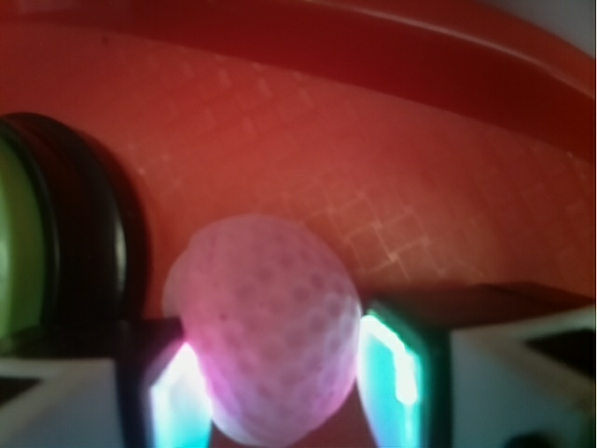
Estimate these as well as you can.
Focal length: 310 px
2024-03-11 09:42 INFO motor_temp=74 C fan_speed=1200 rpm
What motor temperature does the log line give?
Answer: The log line gives a motor temperature of 74 C.
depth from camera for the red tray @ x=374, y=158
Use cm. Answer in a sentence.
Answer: It's about 8.2 cm away.
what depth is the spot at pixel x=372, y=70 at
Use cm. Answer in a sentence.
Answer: It's about 8.3 cm away.
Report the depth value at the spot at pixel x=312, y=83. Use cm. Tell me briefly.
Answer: About 8.5 cm from the camera.
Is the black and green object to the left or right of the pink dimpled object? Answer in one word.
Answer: Left
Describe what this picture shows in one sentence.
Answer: A pale pink, rounded object with a dimpled surface is between the gripper's fingers over a red, textured surface, with a black and green object at the left edge.
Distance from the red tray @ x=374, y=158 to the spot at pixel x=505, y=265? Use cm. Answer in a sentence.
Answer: It's about 4.5 cm.
